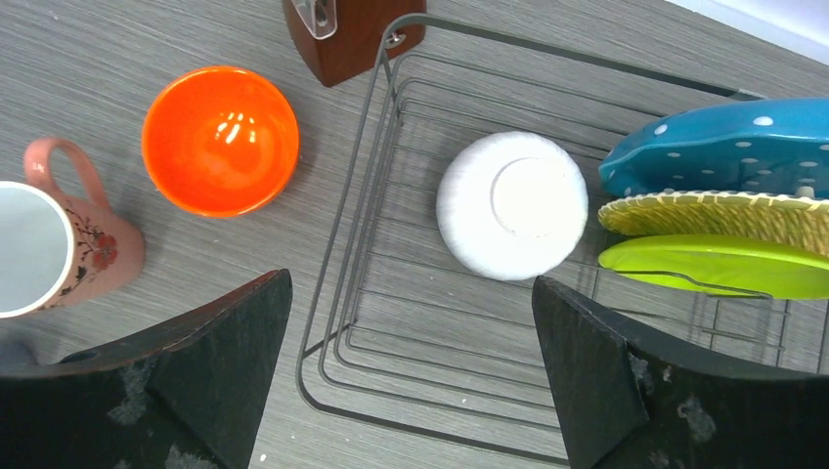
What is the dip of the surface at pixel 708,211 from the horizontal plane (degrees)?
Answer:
82 deg
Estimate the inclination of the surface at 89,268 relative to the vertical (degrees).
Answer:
3 deg
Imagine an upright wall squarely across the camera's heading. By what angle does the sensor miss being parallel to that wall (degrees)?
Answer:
85 deg
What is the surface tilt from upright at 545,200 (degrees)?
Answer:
85 deg
